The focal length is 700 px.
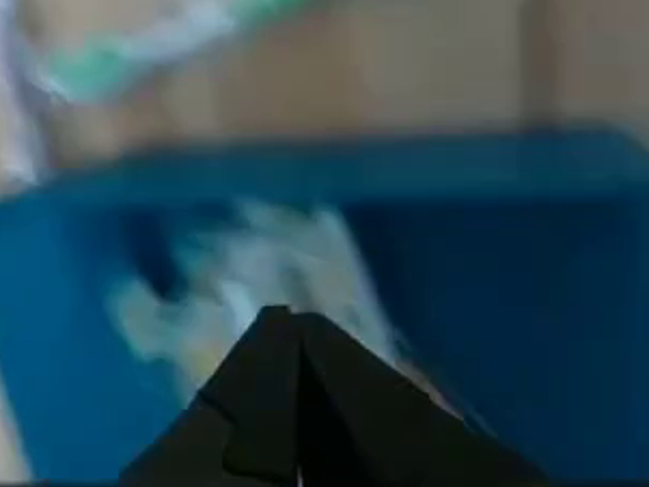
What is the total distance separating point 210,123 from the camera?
0.22 metres

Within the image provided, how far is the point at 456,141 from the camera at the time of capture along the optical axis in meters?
0.20

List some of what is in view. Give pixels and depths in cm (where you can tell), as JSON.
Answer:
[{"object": "teal tray", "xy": [568, 298], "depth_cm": 21.1}, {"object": "toothbrushes", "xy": [223, 276]}]

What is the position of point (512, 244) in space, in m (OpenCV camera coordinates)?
(0.052, 0.000, 0.208)

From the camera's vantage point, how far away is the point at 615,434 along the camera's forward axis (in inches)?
8.73

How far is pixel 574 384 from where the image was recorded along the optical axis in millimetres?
220

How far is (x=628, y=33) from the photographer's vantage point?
182 mm

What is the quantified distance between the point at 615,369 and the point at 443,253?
59 millimetres

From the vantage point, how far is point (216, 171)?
0.666ft

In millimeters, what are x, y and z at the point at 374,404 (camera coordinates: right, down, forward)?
(5, 17, 76)

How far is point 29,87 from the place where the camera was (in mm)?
231

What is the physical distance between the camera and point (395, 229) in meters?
0.21

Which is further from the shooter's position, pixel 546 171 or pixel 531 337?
pixel 531 337

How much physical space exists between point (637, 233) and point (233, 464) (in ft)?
0.54

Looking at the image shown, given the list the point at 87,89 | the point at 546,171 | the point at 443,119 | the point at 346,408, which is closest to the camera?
the point at 346,408

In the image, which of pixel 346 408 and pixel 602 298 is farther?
pixel 602 298

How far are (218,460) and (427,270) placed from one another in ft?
0.52

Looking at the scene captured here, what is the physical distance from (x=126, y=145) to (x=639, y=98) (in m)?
0.15
